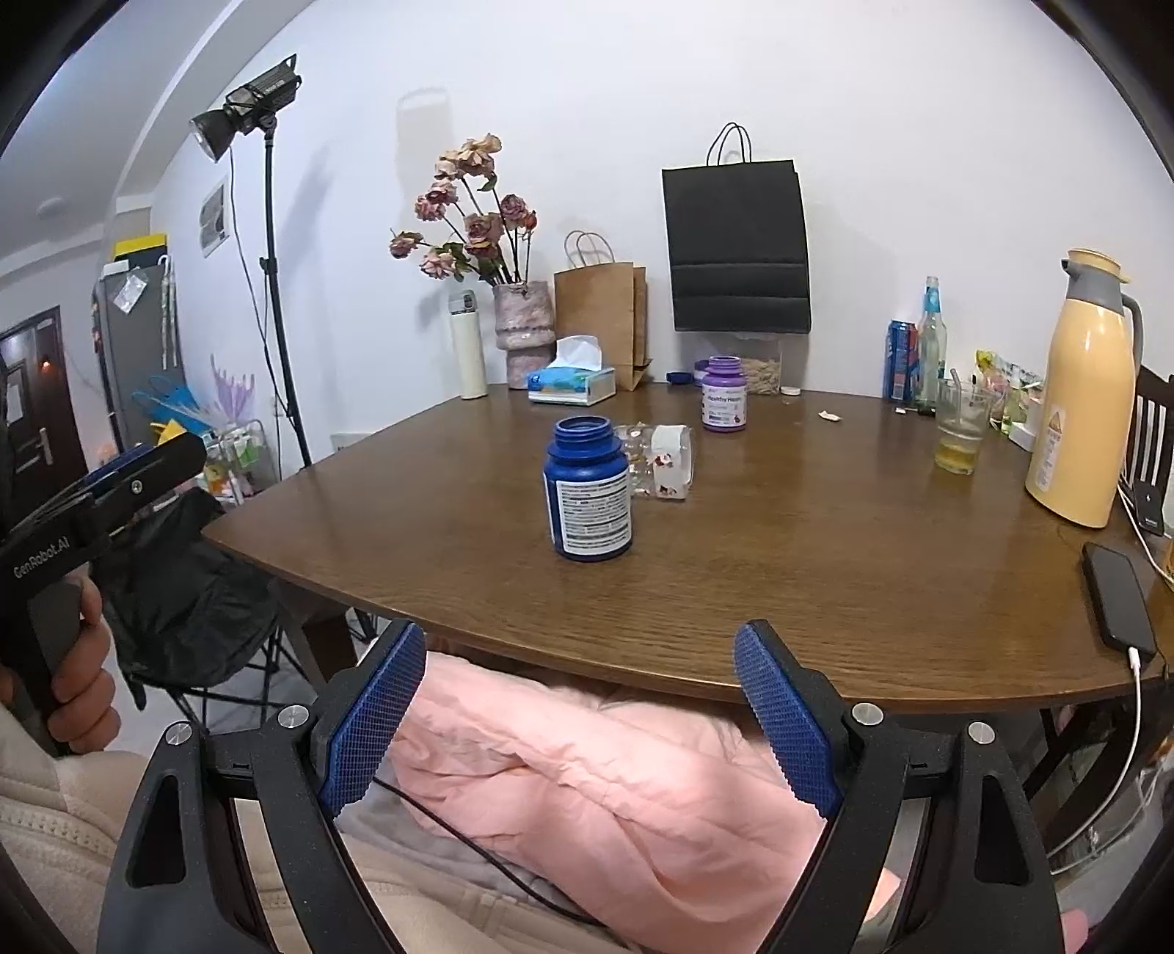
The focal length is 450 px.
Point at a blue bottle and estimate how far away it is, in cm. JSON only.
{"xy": [588, 492], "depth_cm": 31.4}
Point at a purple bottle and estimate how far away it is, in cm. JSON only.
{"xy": [725, 393], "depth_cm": 57.3}
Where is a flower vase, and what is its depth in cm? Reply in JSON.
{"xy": [523, 323], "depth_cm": 90.5}
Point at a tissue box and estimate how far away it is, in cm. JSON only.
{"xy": [573, 382], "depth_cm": 77.3}
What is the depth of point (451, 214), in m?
0.94
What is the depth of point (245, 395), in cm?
163.7
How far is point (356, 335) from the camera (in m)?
1.24
